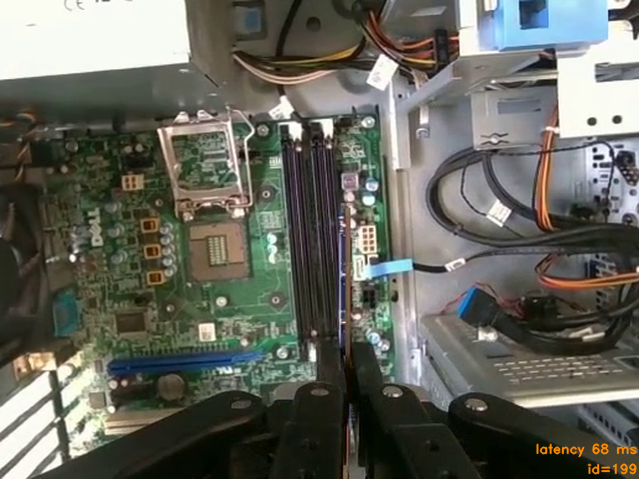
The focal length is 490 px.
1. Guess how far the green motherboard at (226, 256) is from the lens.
It's about 13.5 in away.
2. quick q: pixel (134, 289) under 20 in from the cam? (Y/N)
Y
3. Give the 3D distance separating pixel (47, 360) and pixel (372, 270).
Roughly 8.9 in.
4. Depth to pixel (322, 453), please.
Somewhere near 3.4 in.
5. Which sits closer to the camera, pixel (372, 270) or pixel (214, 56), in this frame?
Pixel (214, 56) sits closer.
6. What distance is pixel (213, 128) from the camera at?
Close to 12.2 in.
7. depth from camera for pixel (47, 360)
It's roughly 12.8 in from the lens.
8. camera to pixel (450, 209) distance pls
Roughly 14.1 in.
